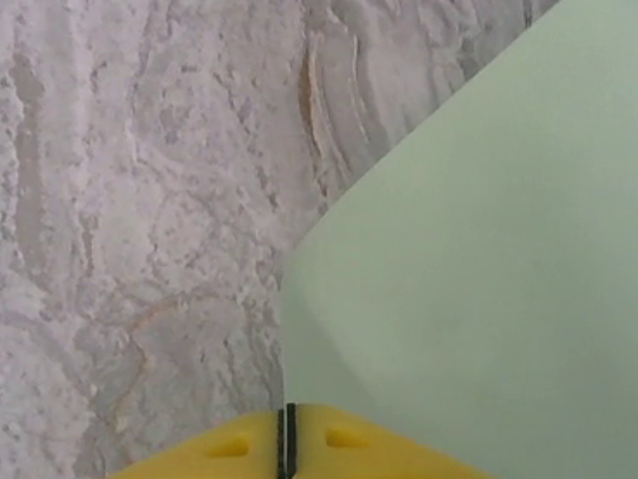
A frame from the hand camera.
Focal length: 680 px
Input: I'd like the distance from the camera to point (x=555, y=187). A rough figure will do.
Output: 146 millimetres
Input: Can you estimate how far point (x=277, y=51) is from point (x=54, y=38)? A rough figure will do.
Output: 46 millimetres
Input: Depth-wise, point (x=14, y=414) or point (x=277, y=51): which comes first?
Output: point (x=14, y=414)
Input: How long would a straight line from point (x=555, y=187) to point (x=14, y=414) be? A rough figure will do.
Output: 116 millimetres
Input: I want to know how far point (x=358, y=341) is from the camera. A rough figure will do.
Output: 133 millimetres
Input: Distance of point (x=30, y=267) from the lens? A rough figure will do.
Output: 123 millimetres
